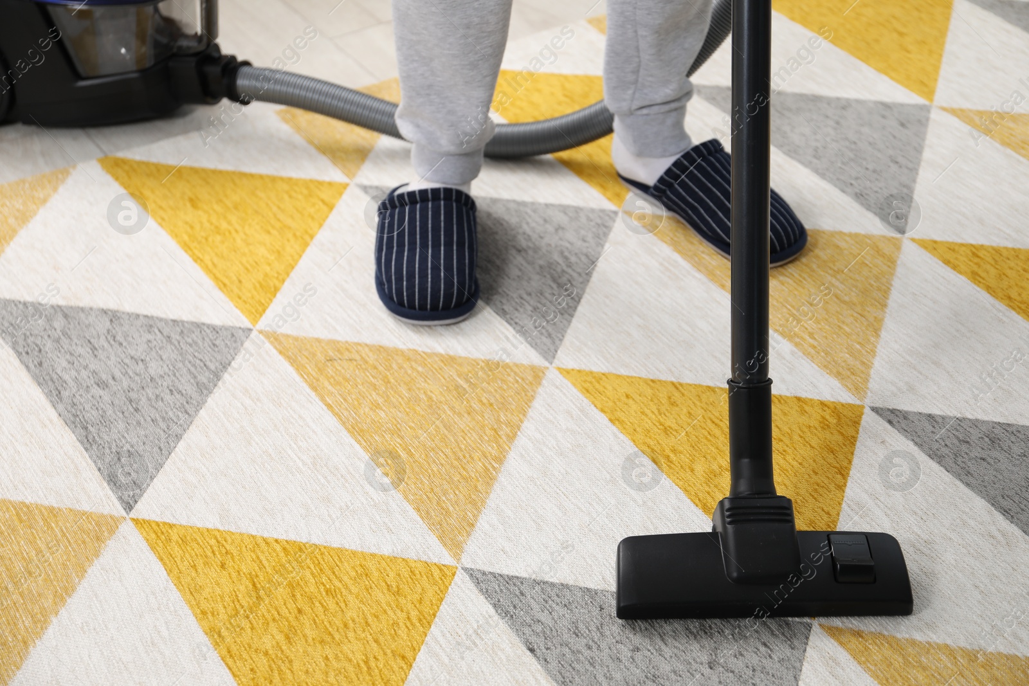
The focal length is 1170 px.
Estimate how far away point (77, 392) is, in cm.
124.2
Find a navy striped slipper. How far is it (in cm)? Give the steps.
Pixel: (713, 197)
Edges: (619, 175), (802, 247)
Apparent size = sqrt((802 - 619)**2 + (247 - 175)**2) = 197 px
Physical size ~ 23.0 cm
Distance from the camera = focal length * physical size / apparent size = 1170 * 23.0 / 197 = 136.6 cm
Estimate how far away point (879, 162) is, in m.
1.498
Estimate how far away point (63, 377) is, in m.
1.256
